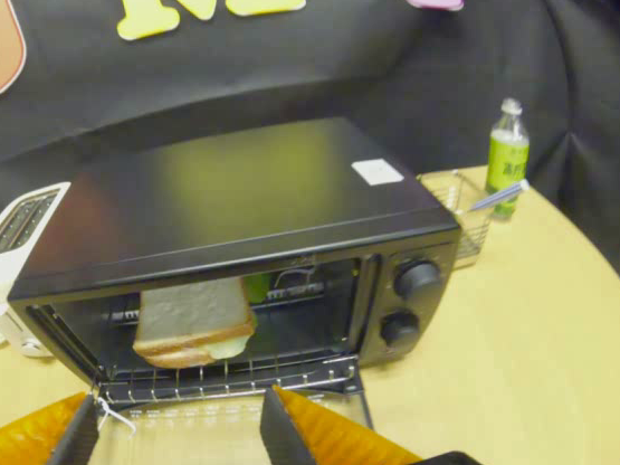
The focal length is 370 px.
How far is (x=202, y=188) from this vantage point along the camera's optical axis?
29.2 centimetres

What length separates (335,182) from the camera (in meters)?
0.286

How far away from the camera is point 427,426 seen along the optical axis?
0.941 ft

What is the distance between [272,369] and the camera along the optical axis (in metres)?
0.319

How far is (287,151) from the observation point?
0.340 m

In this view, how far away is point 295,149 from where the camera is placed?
34.2 centimetres

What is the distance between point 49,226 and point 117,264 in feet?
0.385

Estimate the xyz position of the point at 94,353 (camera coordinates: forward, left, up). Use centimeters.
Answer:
(26.9, 18.8, -12.6)

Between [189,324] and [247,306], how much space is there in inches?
2.05

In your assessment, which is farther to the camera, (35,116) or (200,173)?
(35,116)

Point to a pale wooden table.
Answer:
[530,376]

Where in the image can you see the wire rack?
(228,376)

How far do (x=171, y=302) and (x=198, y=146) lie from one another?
0.193 m

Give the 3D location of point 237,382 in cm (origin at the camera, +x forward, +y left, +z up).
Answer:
(30.3, 5.9, -15.6)

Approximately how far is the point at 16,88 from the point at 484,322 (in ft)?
2.735

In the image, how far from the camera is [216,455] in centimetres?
25.7

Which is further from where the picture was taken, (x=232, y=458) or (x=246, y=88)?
(x=246, y=88)

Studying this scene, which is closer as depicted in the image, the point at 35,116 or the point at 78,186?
the point at 78,186

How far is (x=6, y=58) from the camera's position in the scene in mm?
423
